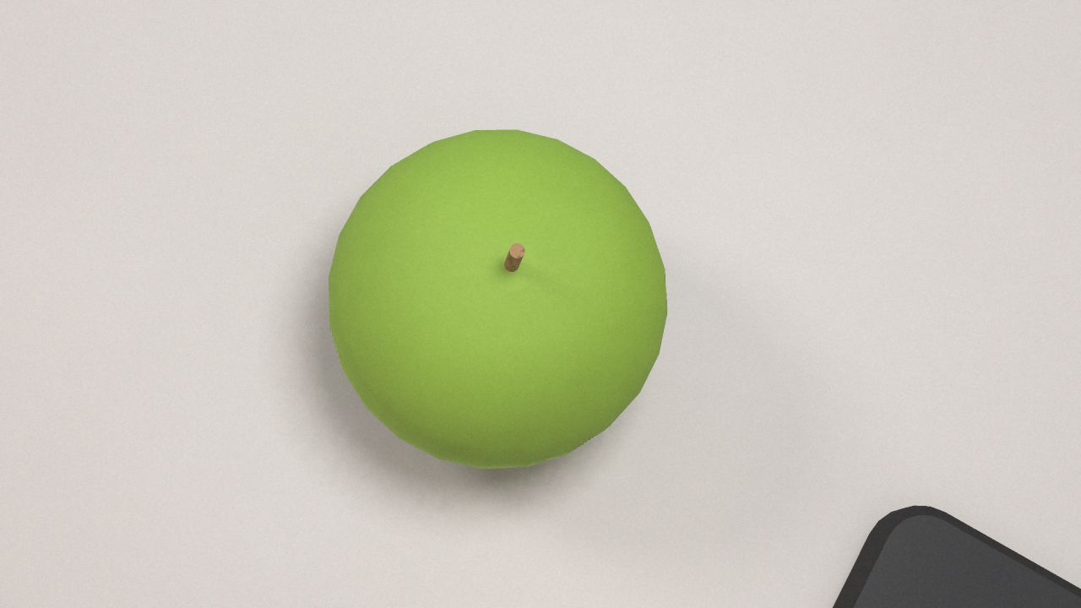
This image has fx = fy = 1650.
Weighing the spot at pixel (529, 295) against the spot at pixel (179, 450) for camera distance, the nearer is the spot at pixel (529, 295).
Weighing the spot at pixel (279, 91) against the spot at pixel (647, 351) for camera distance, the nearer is the spot at pixel (647, 351).
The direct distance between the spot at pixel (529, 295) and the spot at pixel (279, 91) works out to nine centimetres.
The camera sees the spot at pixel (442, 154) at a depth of twenty-nine centimetres.
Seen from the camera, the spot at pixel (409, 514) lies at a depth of thirty-two centimetres.
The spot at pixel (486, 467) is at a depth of thirty centimetres.
